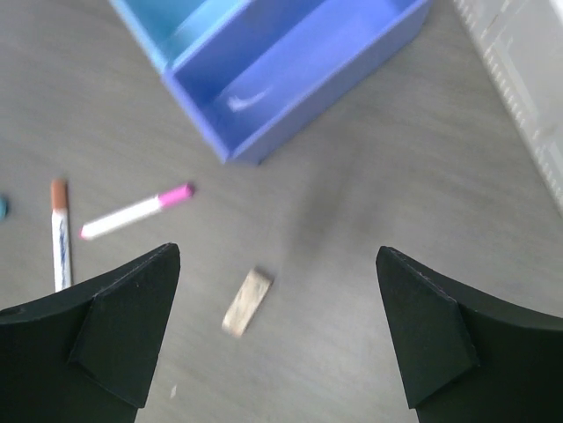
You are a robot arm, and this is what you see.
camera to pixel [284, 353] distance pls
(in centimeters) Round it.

Estimated at 30 centimeters.

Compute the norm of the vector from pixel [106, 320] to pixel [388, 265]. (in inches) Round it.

4 inches or so.

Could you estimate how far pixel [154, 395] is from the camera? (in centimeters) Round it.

That's 33 centimeters.

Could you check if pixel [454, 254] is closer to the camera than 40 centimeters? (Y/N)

Y

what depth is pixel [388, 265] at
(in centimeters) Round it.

13 centimeters.

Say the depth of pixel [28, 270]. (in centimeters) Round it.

Roughly 36 centimeters.

